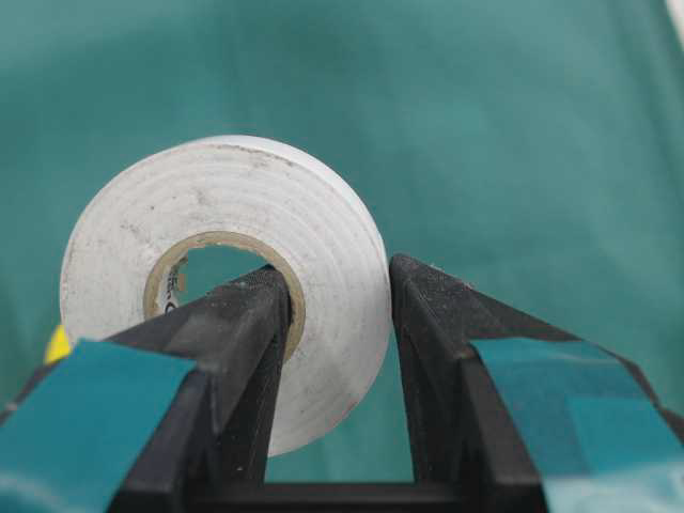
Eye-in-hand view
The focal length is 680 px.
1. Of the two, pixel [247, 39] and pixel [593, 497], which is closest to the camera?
Pixel [593, 497]
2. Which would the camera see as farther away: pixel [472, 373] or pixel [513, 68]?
Pixel [513, 68]
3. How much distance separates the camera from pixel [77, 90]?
14.6 inches
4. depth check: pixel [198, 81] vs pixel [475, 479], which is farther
Pixel [198, 81]
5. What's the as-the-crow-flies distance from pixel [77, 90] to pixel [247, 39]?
3.8 inches
